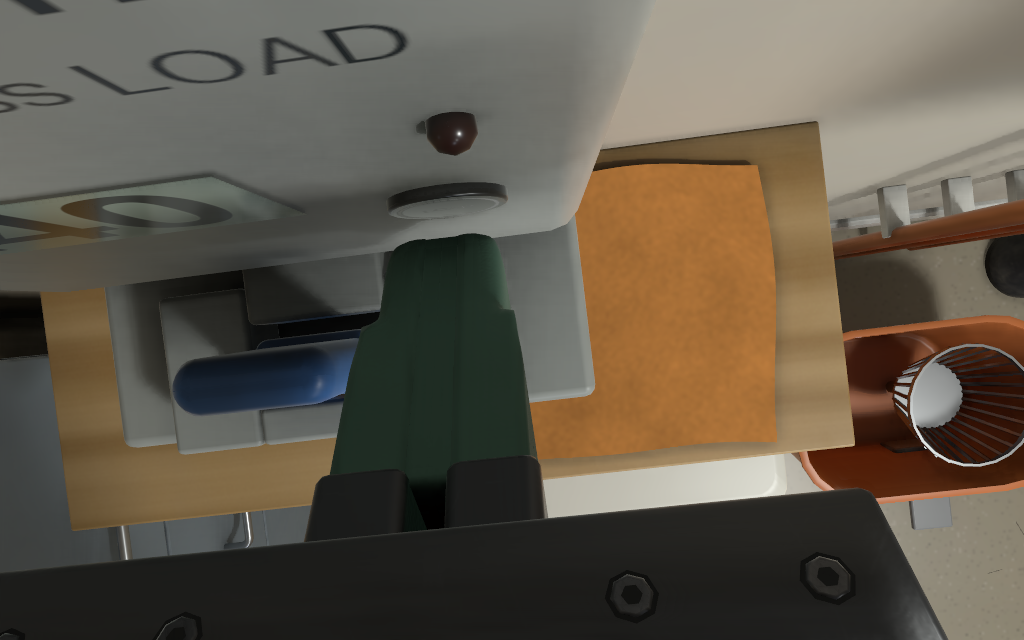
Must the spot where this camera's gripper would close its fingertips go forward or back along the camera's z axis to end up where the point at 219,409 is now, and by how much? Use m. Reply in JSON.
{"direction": "forward", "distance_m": 0.022}

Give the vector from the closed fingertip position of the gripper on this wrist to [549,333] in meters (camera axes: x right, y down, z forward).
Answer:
(0.023, 0.006, 0.092)

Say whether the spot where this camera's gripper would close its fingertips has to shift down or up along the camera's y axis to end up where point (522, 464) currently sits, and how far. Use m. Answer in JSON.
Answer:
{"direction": "down", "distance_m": 0.019}

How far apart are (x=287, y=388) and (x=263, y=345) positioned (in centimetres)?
5.2

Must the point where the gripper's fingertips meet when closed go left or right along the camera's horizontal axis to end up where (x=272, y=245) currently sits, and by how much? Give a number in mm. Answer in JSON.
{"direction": "left", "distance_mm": 46}

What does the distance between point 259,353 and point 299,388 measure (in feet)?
0.046

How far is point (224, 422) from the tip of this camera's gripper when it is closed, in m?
0.112

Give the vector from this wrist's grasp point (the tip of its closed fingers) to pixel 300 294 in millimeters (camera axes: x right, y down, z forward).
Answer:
(-55, -6, 70)

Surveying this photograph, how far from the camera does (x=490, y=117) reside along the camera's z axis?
0.242 ft

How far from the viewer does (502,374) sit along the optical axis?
9.0cm

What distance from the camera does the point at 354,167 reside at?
89mm

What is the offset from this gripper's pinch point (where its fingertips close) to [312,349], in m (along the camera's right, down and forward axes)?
(-0.037, 0.009, 0.023)

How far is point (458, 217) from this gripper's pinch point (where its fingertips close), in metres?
0.026

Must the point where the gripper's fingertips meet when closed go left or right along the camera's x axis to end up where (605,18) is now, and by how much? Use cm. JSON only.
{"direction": "right", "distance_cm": 1.8}

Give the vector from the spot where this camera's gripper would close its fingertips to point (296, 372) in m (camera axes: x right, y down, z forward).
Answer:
(-0.040, 0.014, 0.020)

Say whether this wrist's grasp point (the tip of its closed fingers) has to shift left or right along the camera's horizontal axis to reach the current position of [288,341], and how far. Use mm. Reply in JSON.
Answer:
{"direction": "left", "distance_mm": 57}

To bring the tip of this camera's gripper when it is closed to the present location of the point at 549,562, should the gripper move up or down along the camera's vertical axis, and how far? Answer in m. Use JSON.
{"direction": "down", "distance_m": 0.025}

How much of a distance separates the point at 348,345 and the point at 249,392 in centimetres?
3.1

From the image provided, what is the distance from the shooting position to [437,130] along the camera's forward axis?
0.070 m

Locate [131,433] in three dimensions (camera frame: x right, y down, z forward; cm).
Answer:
(-13.5, 4.0, 23.0)
